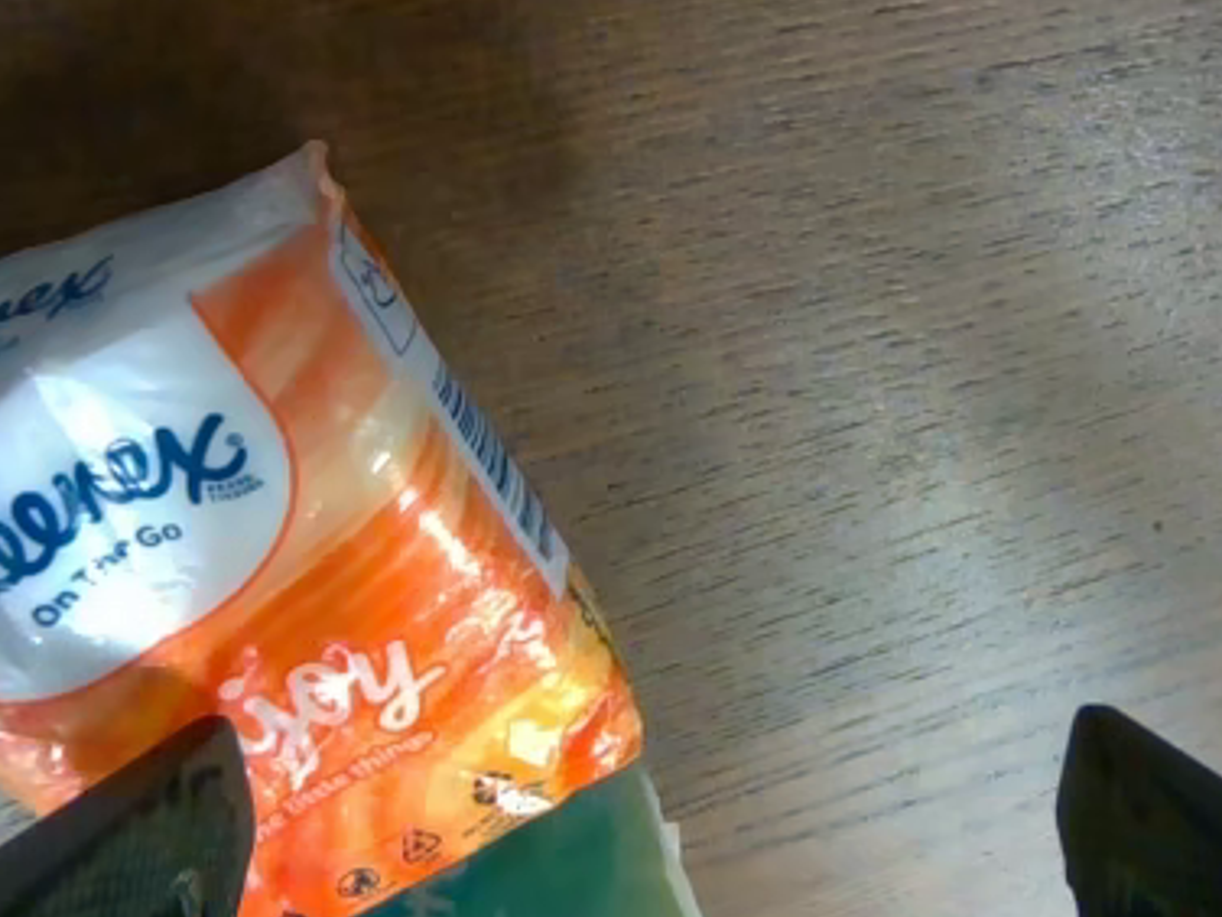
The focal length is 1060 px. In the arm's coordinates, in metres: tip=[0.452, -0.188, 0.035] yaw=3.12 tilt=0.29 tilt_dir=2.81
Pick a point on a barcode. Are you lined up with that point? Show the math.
Barcode: pixel (469, 421)
Where the gripper would land: (600, 617)
Gap right in the picture ≈ -0.012 m
Gap up in the picture ≈ 0.026 m
Picture right, in the arm's axes = (cos(yaw), sin(yaw)) = (cos(3.12), sin(3.12)) = (-1.000, 0.022)
Picture up, in the arm's axes = (-sin(yaw), cos(yaw)) = (-0.022, -1.000)
Move = gap right * picture right + gap up * picture up = -0.012 * (-1.000, 0.022) + 0.026 * (-0.022, -1.000) = (0.011, -0.026) m
Goal = tip + move = (0.452, -0.188) + (0.011, -0.026) = (0.463, -0.214) m
Length of the move = sqrt(0.011^2 + (-0.026)^2) = 0.028 m
Lined up (within 0.02 m)? 0.028 >= 0.02, so no
